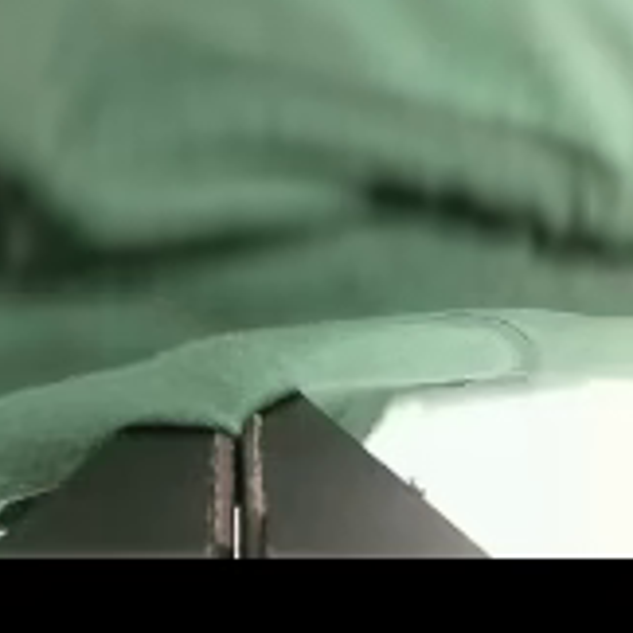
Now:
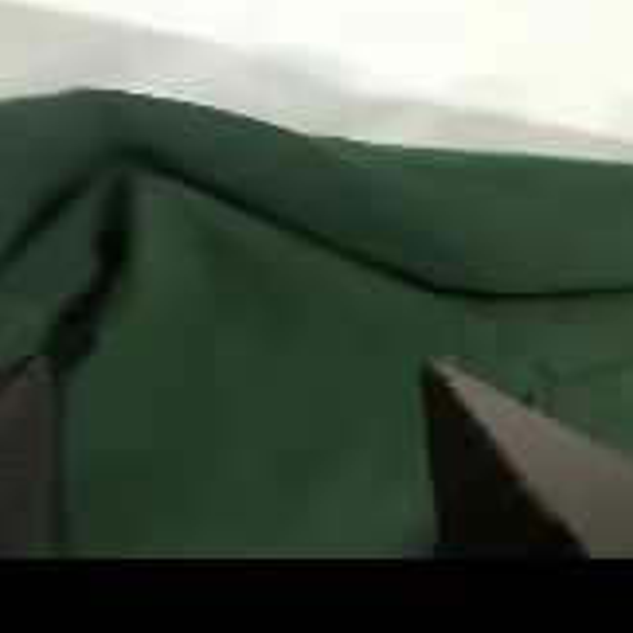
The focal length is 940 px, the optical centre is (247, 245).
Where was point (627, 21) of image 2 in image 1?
out of view
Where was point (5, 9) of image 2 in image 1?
out of view
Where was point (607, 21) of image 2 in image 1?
out of view
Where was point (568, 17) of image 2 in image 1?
out of view
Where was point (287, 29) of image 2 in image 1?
out of view
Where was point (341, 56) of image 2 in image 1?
out of view
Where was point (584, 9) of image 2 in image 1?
out of view
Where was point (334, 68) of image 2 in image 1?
out of view
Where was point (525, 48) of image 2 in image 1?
out of view
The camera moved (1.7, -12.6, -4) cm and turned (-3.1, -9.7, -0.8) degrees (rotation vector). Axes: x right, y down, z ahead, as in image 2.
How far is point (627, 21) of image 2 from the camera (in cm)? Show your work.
In image 1: out of view, so can't triangulate
Estimated depth ≈ 34.4 cm
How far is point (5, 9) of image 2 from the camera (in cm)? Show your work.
In image 1: out of view, so can't triangulate
Estimated depth ≈ 24.1 cm
